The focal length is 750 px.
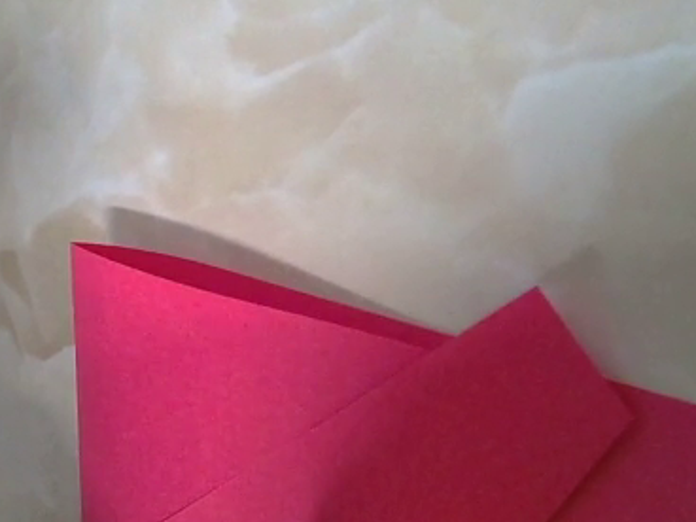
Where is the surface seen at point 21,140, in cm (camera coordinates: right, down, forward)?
(-5.9, -2.2, 13.3)

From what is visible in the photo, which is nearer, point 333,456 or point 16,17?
point 333,456

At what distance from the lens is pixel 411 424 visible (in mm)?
80

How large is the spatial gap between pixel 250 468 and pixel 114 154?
53 mm

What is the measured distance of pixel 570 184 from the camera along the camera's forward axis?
70 mm

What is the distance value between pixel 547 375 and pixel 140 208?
0.07 meters

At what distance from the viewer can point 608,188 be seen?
2.67 inches

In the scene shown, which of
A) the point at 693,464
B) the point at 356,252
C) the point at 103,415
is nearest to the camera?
the point at 693,464

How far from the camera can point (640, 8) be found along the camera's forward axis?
66 millimetres

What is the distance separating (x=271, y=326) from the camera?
90 mm

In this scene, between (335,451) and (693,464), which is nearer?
(693,464)

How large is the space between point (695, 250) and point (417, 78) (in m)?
0.03

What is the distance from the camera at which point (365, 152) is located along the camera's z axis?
0.277 ft

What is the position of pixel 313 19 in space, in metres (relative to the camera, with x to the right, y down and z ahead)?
(-0.004, -0.028, 0.088)

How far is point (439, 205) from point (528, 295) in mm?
14

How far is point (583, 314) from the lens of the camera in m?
0.07

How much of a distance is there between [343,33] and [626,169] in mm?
36

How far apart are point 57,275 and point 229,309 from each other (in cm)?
5.0

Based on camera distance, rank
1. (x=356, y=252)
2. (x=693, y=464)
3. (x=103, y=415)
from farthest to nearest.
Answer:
1. (x=103, y=415)
2. (x=356, y=252)
3. (x=693, y=464)

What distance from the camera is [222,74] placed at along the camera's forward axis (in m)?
0.10

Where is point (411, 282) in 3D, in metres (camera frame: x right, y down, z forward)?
(0.007, 0.002, 0.082)

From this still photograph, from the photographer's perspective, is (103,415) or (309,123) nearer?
(309,123)

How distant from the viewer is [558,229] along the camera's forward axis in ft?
0.23
